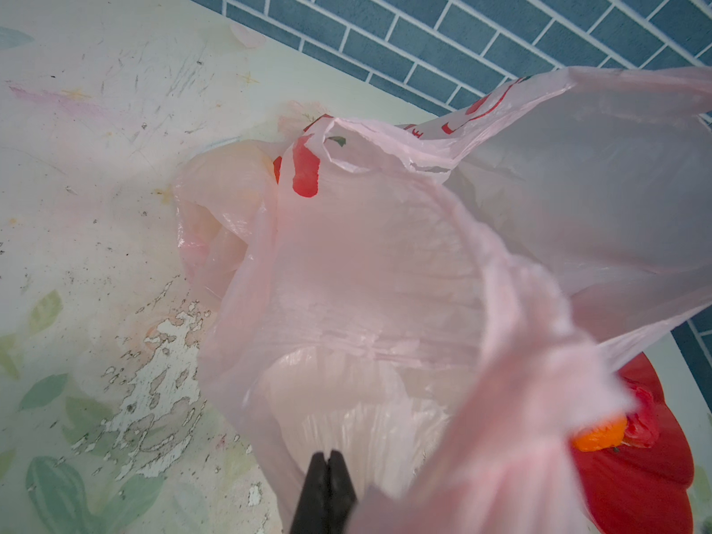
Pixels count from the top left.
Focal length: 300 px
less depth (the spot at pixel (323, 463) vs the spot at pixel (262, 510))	the spot at pixel (323, 463)
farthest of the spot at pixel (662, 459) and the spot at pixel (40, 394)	the spot at pixel (662, 459)
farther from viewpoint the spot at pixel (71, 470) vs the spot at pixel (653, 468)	the spot at pixel (653, 468)
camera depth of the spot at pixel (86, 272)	0.22 m
